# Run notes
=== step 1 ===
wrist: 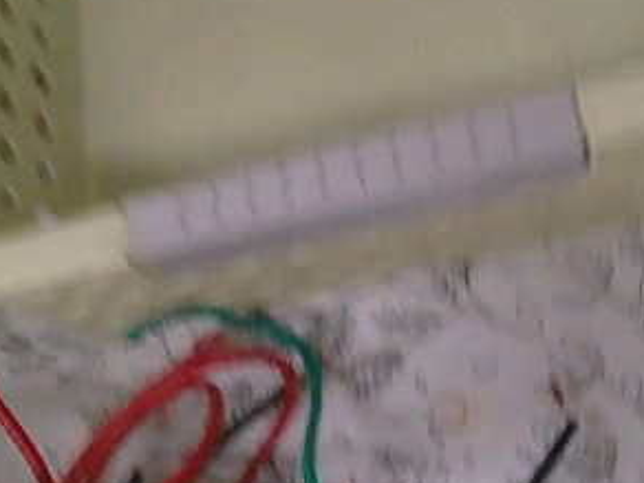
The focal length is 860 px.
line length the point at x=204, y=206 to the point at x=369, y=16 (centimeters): 12.0
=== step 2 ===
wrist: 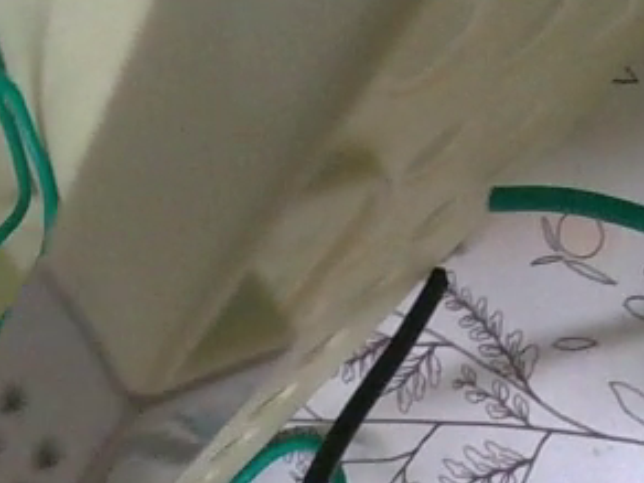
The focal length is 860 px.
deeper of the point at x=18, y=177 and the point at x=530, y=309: point at x=18, y=177
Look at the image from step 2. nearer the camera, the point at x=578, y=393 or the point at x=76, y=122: point at x=578, y=393
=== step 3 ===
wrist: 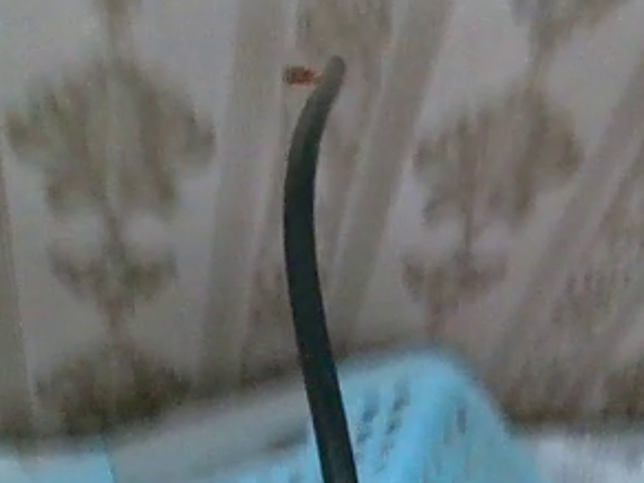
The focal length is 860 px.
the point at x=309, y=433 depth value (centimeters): 33.8
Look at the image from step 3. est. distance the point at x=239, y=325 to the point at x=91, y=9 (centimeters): 15.3
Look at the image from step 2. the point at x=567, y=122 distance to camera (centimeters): 10.6
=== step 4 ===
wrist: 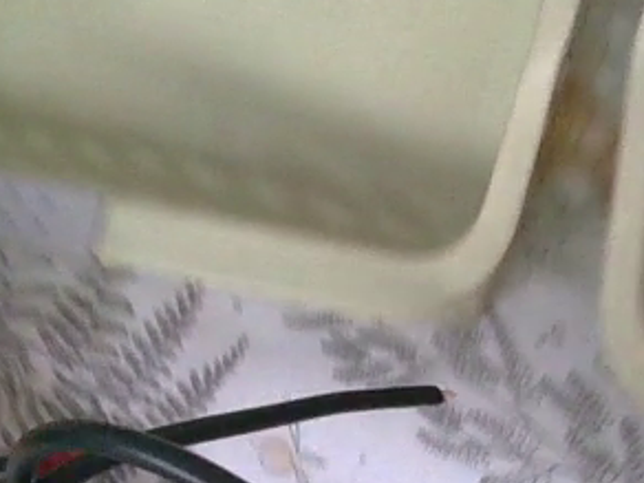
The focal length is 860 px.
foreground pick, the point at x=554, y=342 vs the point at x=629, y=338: point at x=629, y=338
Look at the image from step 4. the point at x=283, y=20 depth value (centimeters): 23.9
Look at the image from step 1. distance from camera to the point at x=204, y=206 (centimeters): 14.9
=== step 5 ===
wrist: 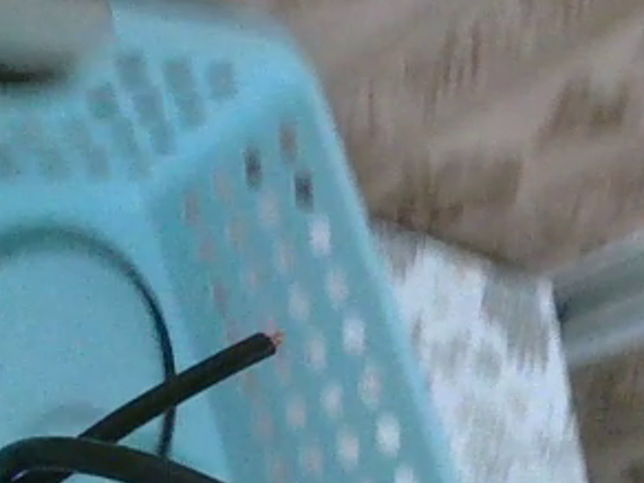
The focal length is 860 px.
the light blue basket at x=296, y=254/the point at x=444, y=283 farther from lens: point at x=444, y=283
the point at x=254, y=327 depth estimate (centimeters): 27.4
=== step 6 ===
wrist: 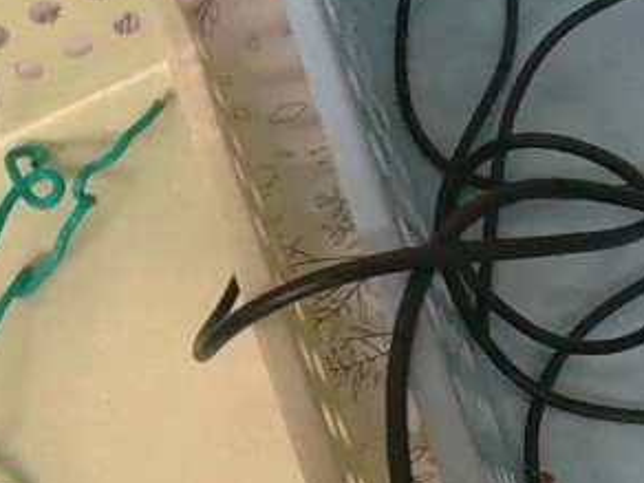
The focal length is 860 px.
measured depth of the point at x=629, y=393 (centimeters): 19.2
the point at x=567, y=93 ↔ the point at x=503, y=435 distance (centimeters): 8.6
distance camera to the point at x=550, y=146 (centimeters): 20.7
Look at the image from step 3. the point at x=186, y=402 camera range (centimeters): 40.2
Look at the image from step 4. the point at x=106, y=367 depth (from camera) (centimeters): 22.5
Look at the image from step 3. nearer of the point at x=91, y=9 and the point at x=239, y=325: point at x=91, y=9
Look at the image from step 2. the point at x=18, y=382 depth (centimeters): 5.2
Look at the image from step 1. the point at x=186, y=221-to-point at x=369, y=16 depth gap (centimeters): 9.9
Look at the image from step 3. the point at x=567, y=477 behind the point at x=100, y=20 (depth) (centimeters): 15.6
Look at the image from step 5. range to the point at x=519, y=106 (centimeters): 34.6
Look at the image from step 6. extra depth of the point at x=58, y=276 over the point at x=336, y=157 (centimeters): 9.5
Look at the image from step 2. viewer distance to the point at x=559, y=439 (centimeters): 12.5
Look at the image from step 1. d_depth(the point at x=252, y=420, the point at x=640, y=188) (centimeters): 3.2
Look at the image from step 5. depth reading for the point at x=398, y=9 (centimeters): 29.1
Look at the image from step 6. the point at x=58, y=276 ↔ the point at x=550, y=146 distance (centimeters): 13.2
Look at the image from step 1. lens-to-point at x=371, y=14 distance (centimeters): 24.9
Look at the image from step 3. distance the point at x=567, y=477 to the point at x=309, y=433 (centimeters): 15.9
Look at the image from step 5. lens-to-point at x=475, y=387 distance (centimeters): 38.8
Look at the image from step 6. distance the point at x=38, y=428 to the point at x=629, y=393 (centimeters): 14.8
